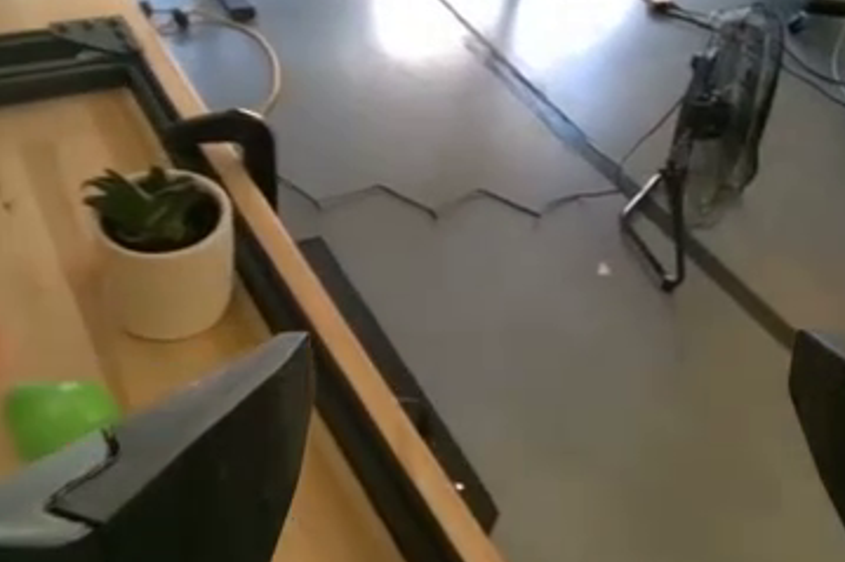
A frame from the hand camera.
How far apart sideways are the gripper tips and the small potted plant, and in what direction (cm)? The left-right offset of the small potted plant with respect to the end effector is 20.0 centimetres to the left.
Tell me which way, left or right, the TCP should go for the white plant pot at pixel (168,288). The side of the gripper that the white plant pot is on is the left.
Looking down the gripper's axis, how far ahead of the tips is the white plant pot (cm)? The remaining forward travel before the fingers are even with the white plant pot is 29.6 centimetres.
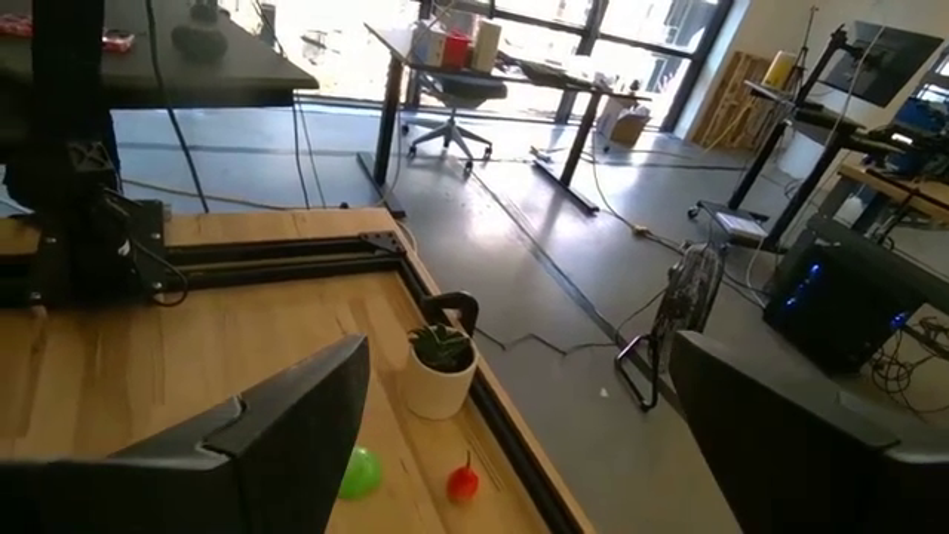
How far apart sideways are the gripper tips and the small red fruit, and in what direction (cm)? The left-right offset of the small red fruit with respect to the end effector is 3.0 centimetres to the left.
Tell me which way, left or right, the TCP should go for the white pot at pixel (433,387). The side of the gripper that the white pot is on is the left.
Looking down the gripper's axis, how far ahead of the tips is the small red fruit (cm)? The remaining forward travel before the fingers are even with the small red fruit is 25.8 centimetres.
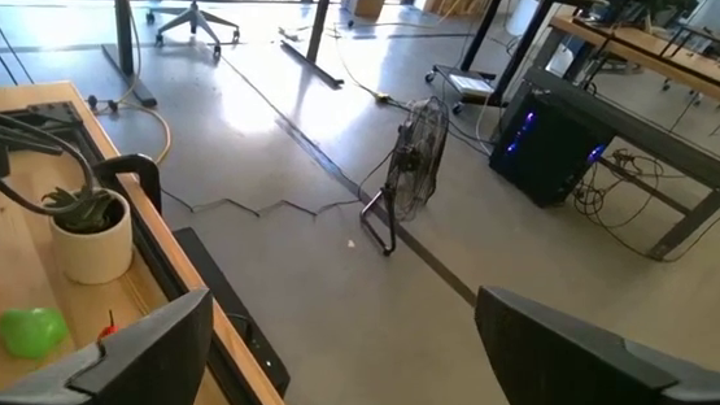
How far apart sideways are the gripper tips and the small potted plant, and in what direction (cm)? The left-right offset of the small potted plant with respect to the end effector is 23.3 centimetres to the left.
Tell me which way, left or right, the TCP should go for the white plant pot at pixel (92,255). The side of the gripper that the white plant pot at pixel (92,255) is on is the left.
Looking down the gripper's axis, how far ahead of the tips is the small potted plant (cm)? The remaining forward travel before the fingers are even with the small potted plant is 29.9 centimetres.
